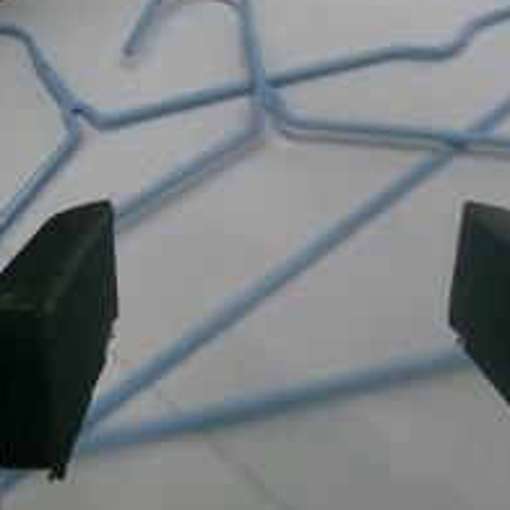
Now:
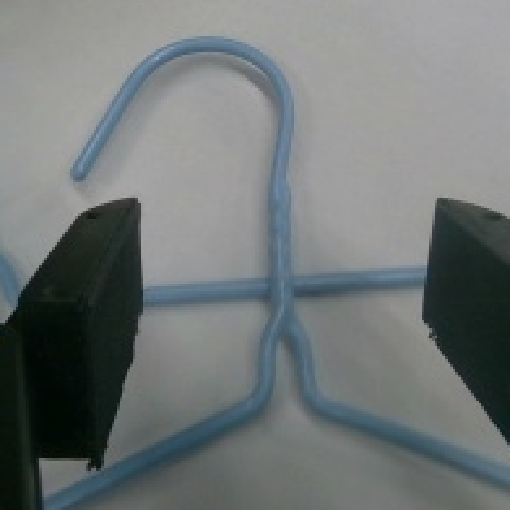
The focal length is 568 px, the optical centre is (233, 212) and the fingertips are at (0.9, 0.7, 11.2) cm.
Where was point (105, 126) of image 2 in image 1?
[139, 27]
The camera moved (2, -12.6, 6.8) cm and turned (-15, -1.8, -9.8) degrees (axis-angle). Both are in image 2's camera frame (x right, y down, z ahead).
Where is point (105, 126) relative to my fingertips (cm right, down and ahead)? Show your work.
In image 1: (139, 27)
Lens distortion: small
With the camera's turn undone = (139, 27) rotated by (15, 1.8, 9.8) degrees = (197, -170)
Parallax in y = -170 - 126 = -296 px
Pixels from centre = -170 - 212 = -382 px
Depth = (focal length * move down - pixels from centre * move ahead) / parallax = (568 * (-12.6) - (-382) * 6.8) / (-296) = (-7156.8 - (-2597.6)) / (-296) = -4559.2 / (-296) = 15.4 cm
Right of the camera = (x - centre x) * depth / focal length = (105 - 233) * 15.4 / 568 = -3.5 cm
Down from the camera = (y - centre y) * depth / focal length = (126 - 212) * 15.4 / 568 = -2.3 cm
From the fingertips = (right, down, depth) - fingertips = (-3.5, -2.3, 15.4) - (0.9, 0.7, 11.2) = (-4.4, -3.0, 4.2) cm
Is that point where the fingertips would close? no
